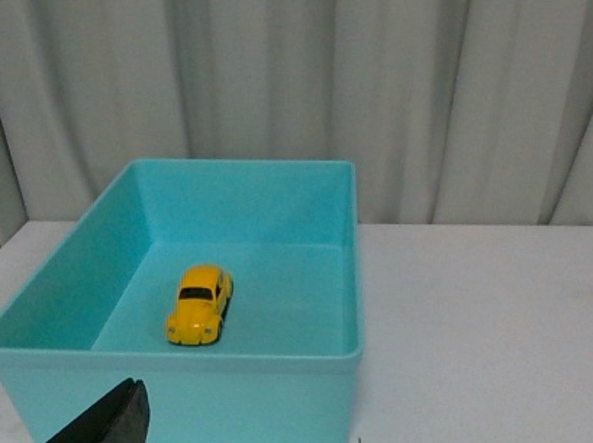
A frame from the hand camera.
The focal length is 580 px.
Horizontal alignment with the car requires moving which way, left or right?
Confirmed: left.
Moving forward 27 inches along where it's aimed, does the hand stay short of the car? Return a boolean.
False
